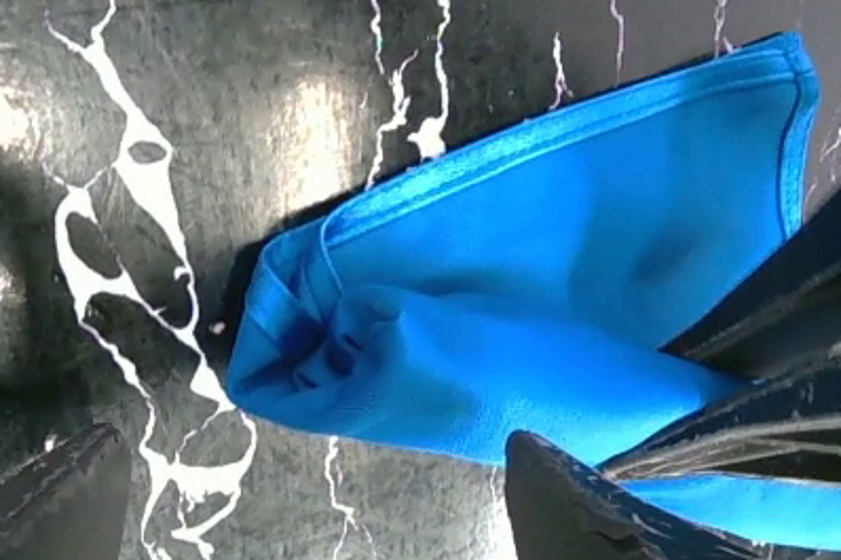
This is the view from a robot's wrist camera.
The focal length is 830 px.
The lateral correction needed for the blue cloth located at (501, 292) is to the right.
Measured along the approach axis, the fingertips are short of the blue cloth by 60mm.
